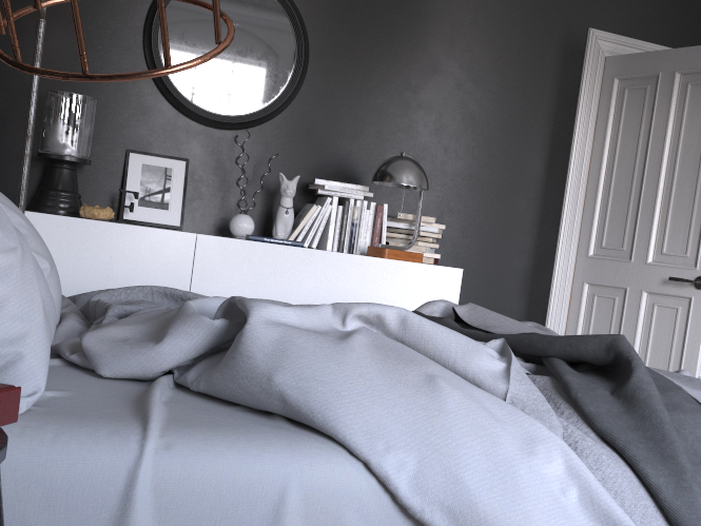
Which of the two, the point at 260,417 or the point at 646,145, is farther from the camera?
the point at 646,145

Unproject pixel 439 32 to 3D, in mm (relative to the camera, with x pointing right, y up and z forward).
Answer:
(544, 1408, 5754)

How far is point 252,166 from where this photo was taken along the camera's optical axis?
547 cm

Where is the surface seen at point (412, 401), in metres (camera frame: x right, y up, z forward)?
(0.12, -0.27, 1.79)

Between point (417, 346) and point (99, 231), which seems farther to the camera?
point (99, 231)

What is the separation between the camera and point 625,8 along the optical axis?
6.13 metres

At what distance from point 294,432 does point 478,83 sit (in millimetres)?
4456

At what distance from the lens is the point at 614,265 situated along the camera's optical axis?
5.84 meters

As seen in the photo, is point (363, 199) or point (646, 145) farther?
point (646, 145)

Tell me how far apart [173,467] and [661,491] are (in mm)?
914

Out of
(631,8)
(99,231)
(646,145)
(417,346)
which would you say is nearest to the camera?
(417,346)

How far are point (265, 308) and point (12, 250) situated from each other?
19.4 inches

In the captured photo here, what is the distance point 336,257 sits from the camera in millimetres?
4968

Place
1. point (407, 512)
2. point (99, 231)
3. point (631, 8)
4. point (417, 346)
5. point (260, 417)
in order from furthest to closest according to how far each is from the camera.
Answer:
point (631, 8) > point (99, 231) > point (417, 346) > point (260, 417) > point (407, 512)

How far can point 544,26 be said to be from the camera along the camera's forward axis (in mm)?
5960

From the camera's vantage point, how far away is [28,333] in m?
1.69

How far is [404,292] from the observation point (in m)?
5.09

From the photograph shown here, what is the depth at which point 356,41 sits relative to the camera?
5.61 metres

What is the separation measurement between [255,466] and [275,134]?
4037mm

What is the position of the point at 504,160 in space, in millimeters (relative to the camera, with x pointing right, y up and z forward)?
(981, 651, 5935)

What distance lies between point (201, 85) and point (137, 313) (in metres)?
3.18

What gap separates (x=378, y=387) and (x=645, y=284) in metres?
4.20

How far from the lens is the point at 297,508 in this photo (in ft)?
5.37
